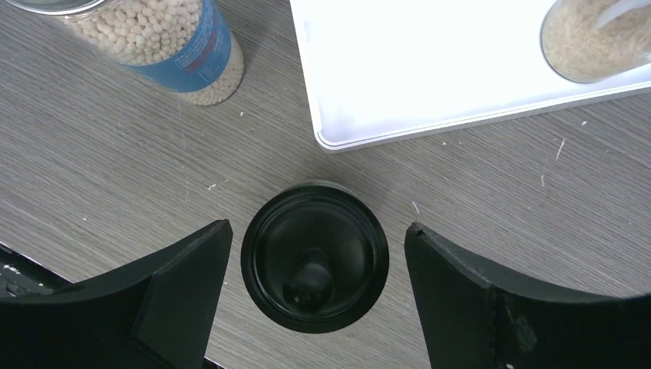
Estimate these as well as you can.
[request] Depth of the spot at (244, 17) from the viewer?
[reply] 239 mm
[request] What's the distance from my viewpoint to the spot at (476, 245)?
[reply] 243 mm
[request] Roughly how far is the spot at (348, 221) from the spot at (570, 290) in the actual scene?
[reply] 74 mm
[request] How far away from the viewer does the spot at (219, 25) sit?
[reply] 178 mm
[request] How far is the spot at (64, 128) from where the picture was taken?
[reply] 242 mm
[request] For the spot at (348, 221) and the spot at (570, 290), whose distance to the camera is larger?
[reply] the spot at (348, 221)
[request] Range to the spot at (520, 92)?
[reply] 236 mm
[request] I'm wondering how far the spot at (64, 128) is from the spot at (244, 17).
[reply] 156 mm
